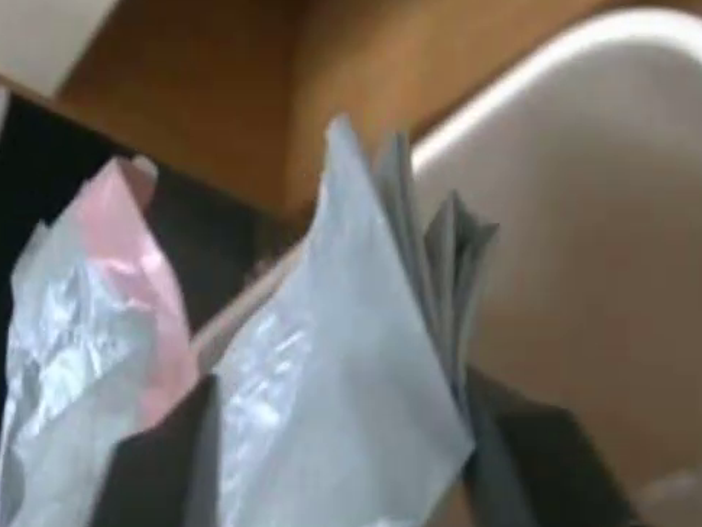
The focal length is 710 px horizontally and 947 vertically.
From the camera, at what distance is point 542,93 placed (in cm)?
17.7

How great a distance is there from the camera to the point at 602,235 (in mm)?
219

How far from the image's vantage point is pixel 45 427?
0.612ft

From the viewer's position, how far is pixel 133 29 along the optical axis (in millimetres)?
532

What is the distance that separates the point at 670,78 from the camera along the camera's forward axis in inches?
6.25

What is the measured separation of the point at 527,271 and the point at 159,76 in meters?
0.383

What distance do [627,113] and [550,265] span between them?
6.3cm

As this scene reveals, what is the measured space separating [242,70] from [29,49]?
20.0 centimetres

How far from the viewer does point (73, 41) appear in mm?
436

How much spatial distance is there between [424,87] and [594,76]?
350 mm

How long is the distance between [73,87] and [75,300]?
1.089 ft

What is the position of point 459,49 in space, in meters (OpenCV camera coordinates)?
(0.072, -0.107, 0.496)

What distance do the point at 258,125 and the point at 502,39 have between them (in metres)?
0.222

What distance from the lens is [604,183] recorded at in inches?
7.88

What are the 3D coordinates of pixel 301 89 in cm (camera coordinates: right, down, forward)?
(-4.4, -11.3, 62.4)

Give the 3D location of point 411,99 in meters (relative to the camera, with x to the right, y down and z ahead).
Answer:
(0.043, -0.087, 0.523)

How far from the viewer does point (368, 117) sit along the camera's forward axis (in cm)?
55.5

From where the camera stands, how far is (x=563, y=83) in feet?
0.569
